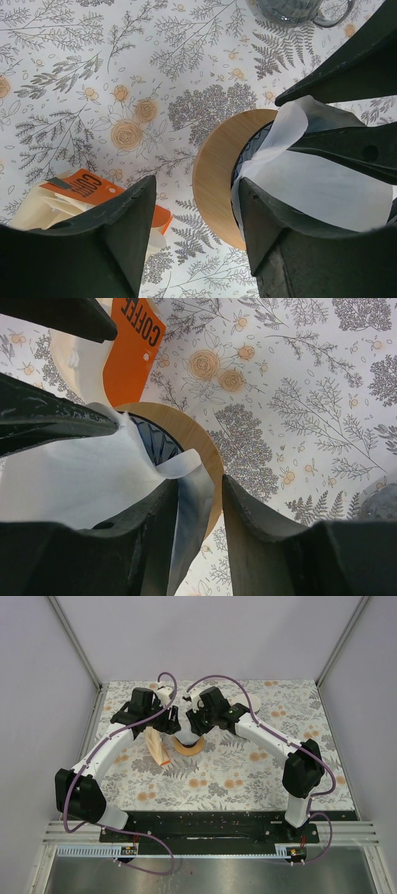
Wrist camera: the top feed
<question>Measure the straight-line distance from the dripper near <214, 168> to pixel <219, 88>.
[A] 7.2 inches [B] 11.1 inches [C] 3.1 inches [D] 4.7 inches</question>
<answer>A</answer>
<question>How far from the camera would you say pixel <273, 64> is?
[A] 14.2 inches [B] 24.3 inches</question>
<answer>A</answer>
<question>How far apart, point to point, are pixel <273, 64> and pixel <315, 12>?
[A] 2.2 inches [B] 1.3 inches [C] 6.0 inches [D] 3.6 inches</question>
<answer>D</answer>
